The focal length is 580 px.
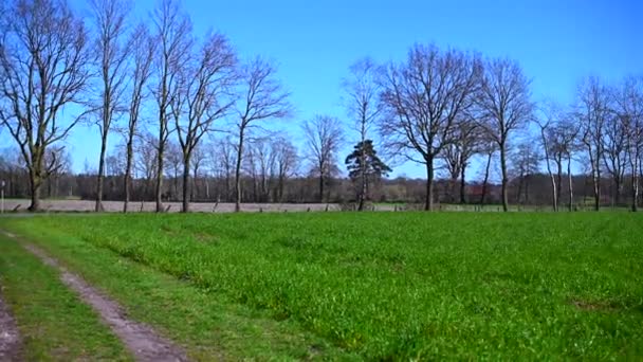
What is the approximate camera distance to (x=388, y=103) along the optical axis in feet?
216

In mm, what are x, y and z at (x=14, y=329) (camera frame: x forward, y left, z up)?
(8352, 4388, -2122)

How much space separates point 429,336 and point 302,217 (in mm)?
35171

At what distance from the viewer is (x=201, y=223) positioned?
33.8 metres

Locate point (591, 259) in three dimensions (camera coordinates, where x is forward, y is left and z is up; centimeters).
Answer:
(1803, -833, -243)

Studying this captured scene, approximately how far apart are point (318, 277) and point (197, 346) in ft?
18.4

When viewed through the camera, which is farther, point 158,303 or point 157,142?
point 157,142

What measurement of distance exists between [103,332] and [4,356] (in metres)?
1.45

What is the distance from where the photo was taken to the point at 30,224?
3250cm

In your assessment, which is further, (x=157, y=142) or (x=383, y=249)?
(x=157, y=142)

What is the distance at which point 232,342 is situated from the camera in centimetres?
772

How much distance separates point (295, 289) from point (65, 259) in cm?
926

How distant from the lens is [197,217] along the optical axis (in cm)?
4122

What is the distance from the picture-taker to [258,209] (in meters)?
72.6

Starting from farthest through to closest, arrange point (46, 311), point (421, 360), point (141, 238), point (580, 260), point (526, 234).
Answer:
1. point (526, 234)
2. point (141, 238)
3. point (580, 260)
4. point (46, 311)
5. point (421, 360)

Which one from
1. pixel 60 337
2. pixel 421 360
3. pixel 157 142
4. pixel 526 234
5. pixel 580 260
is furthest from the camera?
pixel 157 142

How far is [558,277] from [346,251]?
7.54 meters

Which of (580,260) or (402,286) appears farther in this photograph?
(580,260)

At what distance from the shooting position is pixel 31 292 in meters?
11.5

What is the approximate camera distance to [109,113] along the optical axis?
57.2 m

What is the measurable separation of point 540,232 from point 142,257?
68.6 feet

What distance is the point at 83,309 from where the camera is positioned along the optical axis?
9922mm

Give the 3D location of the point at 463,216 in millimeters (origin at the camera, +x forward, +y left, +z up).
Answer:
(48031, -11684, -2910)
